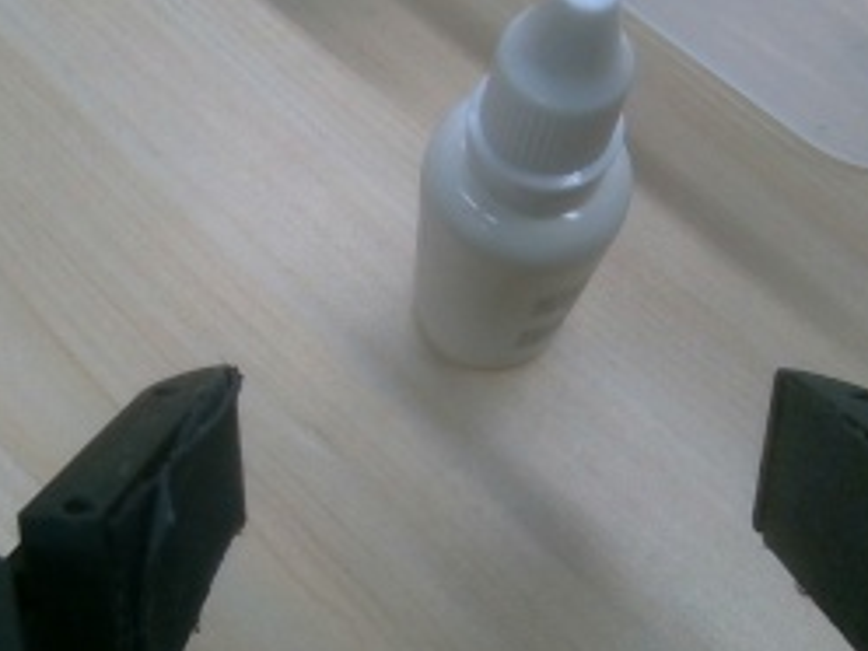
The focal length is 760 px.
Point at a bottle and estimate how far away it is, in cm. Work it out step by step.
Location: (530, 187)
Endpoints: (426, 156), (632, 172)
Apparent size = sqrt((632 - 426)**2 + (172 - 156)**2) = 207 px
Real size ~ 2.8 cm
Depth = focal length * real size / apparent size = 760 * 2.8 / 207 = 10.3 cm
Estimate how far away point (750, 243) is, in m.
0.160
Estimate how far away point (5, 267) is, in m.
0.151
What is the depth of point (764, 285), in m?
0.158
